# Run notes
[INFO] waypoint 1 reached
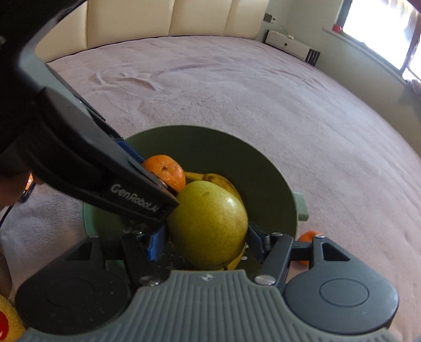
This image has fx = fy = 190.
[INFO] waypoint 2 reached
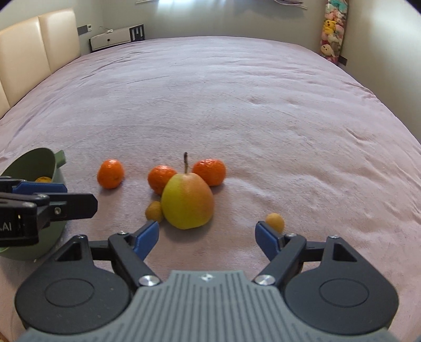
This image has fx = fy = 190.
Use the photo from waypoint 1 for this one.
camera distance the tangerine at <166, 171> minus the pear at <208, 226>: 2.3 in
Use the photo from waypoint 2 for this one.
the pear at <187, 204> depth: 8.4 in
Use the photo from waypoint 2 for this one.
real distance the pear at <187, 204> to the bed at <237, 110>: 11.3 in
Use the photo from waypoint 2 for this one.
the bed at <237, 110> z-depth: 16.6 in
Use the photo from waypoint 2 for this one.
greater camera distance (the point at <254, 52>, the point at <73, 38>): The point at <73, 38>
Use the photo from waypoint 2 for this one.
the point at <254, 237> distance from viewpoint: 9.1 in
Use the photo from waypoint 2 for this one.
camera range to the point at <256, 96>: 18.7 in
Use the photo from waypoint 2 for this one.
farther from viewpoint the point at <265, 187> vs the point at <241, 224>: The point at <265, 187>
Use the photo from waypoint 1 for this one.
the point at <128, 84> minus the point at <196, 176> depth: 7.1 in
